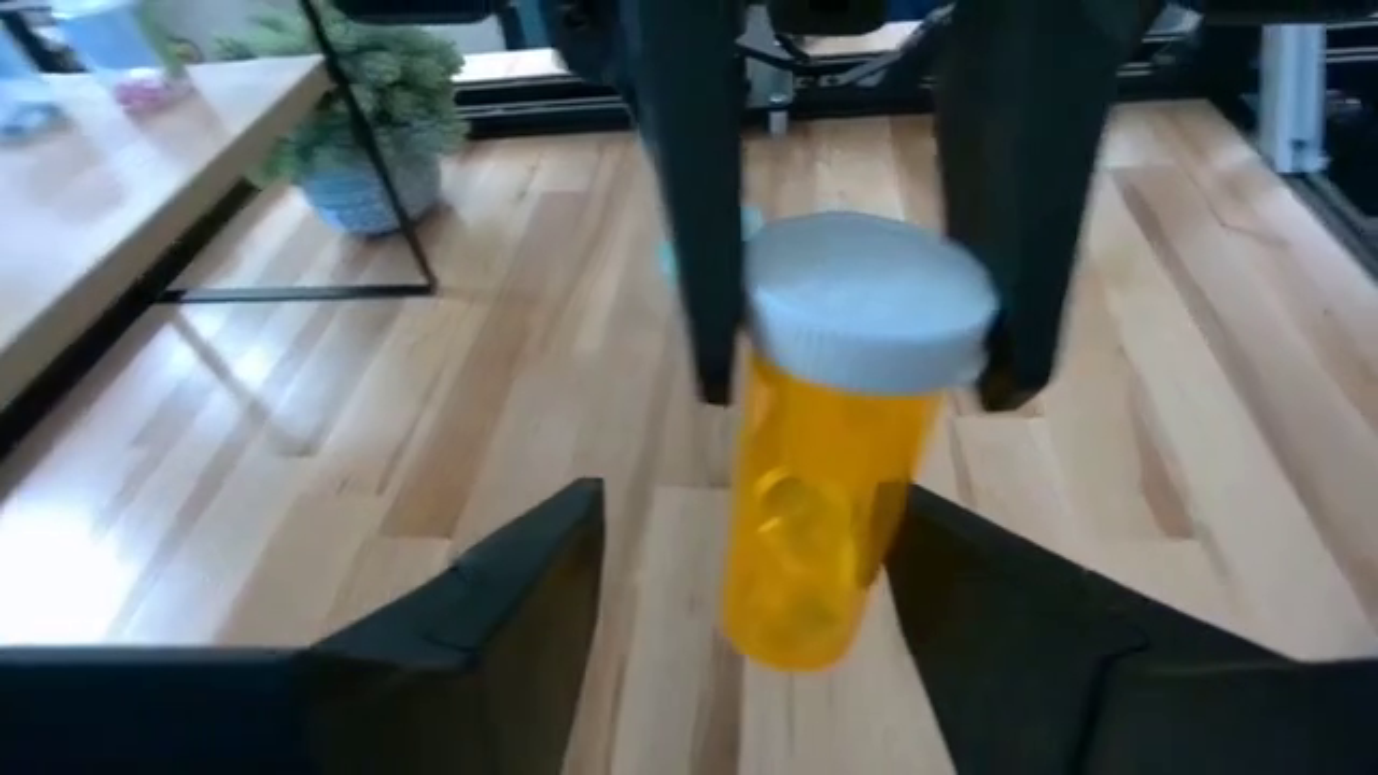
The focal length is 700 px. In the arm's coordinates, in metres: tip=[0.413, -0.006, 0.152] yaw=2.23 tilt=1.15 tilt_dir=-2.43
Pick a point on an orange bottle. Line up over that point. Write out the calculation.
Orange bottle: pixel (830, 485)
Where the gripper would land: (758, 515)
Error right in the picture: about 0.009 m
Error up in the picture: about -0.011 m (measured in the arm's xy plane; from this camera angle, the point appears above the landing spot)
Picture right, in the arm's axes = (cos(yaw), sin(yaw)) = (cos(2.23), sin(2.23)) = (-0.612, 0.790)
Picture up, in the arm's axes = (-sin(yaw), cos(yaw)) = (-0.790, -0.612)
Move = error right * picture right + error up * picture up = 0.009 * (-0.612, 0.790) + (-0.011) * (-0.790, -0.612) = (0.003, 0.014) m
Goal = tip + move = (0.413, -0.006) + (0.003, 0.014) = (0.416, 0.008) m
Distance to move = sqrt(0.003^2 + 0.014^2) = 0.014 m
Lined up already (within 0.02 m)? 0.014 < 0.02, so yes
